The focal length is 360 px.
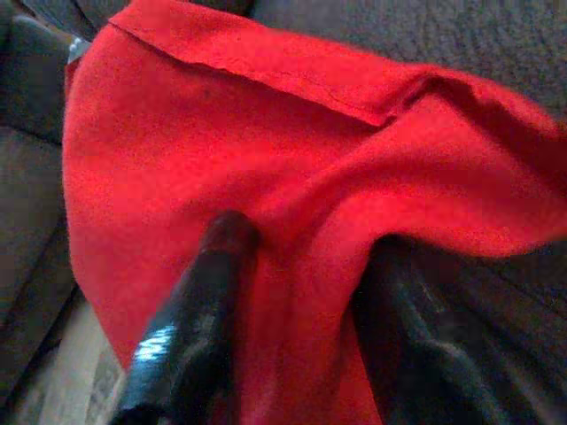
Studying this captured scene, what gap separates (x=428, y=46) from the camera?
0.255 feet

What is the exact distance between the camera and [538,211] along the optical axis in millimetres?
68

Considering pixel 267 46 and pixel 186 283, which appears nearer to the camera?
pixel 186 283

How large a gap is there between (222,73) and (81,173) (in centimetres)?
6.1

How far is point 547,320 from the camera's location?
0.073m

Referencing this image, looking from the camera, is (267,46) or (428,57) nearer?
(428,57)

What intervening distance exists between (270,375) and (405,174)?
5.7cm

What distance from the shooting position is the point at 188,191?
0.106 metres

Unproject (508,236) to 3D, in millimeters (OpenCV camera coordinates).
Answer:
(45, 6, 71)

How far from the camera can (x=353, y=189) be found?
79 millimetres

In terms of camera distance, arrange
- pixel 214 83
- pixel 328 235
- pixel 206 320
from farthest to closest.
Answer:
pixel 214 83 → pixel 328 235 → pixel 206 320

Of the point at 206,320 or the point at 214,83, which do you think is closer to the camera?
the point at 206,320

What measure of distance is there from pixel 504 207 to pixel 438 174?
0.047ft

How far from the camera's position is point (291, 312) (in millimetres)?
87

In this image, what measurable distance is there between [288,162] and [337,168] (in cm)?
2.0

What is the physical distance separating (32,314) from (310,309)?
1.073 metres

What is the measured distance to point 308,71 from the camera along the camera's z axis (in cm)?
9.3

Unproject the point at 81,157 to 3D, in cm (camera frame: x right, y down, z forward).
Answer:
(-7.0, -1.7, 12.4)

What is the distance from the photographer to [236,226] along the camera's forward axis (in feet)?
0.285

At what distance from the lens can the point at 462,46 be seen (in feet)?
0.240

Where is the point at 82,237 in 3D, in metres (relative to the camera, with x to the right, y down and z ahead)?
(-0.068, 0.010, 0.122)

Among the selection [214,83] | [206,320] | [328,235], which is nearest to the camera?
[206,320]
